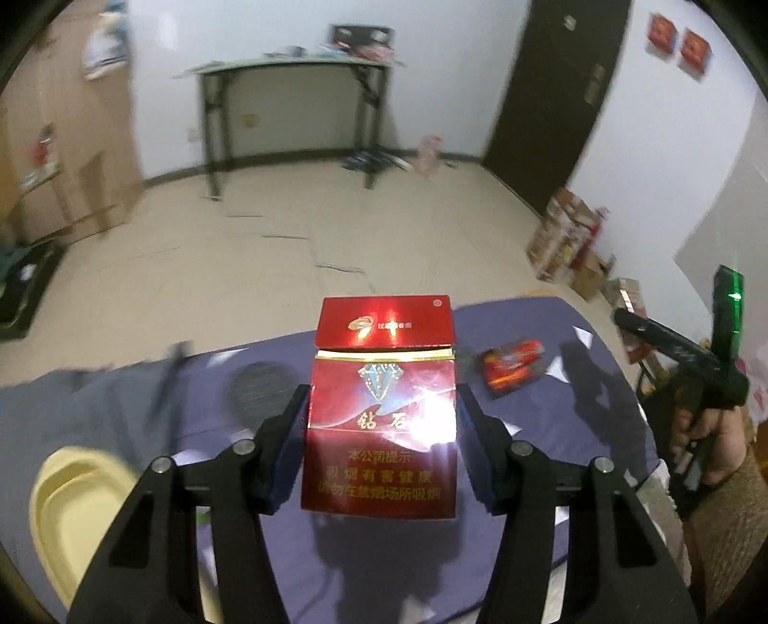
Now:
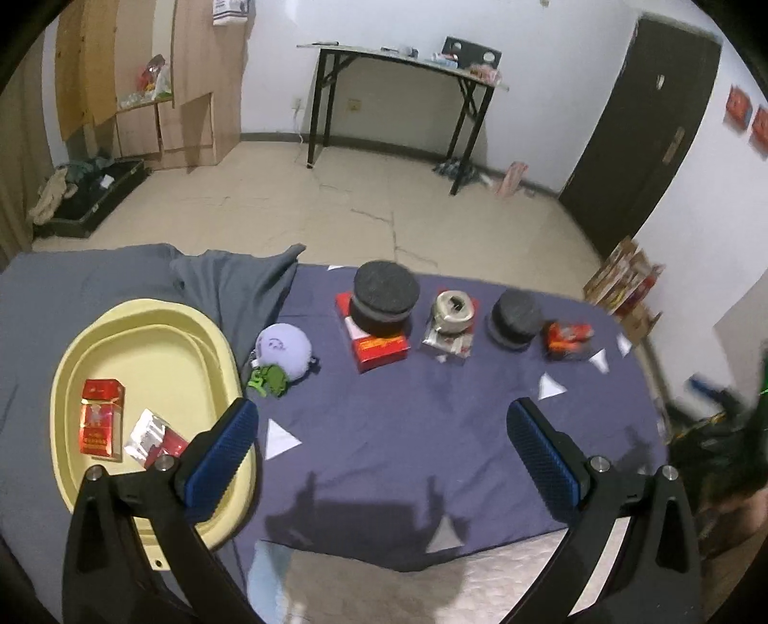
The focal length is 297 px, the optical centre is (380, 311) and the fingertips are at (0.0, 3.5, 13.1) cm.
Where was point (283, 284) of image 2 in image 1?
[171, 400]
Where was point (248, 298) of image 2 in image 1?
[140, 429]
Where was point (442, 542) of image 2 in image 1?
[410, 620]
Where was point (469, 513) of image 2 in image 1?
[431, 589]
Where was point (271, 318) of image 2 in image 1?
[172, 443]
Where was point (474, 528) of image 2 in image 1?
[440, 599]
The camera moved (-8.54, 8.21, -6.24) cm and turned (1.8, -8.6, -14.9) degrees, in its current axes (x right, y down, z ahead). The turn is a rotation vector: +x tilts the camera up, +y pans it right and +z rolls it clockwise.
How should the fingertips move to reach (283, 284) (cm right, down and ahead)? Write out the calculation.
Same point in image 1: (171, 400)
Lens distortion: too large to triangulate
Estimated depth ≈ 34.8 cm
Right of the camera ≈ -11.9 cm
Down from the camera ≈ -3.2 cm
Offset = (right, down, depth) − fingertips = (-11.9, -3.2, 34.8) − (0.0, 3.5, 13.1) = (-11.9, -6.7, 21.7) cm
Between the fingers? no
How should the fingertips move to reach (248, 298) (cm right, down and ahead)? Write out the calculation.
Same point in image 1: (140, 429)
Lens distortion: too large to triangulate
Estimated depth ≈ 32.1 cm
Right of the camera ≈ -15.3 cm
Down from the camera ≈ -1.5 cm
Offset = (right, down, depth) − fingertips = (-15.3, -1.5, 32.1) − (0.0, 3.5, 13.1) = (-15.3, -5.0, 19.0) cm
Between the fingers? no
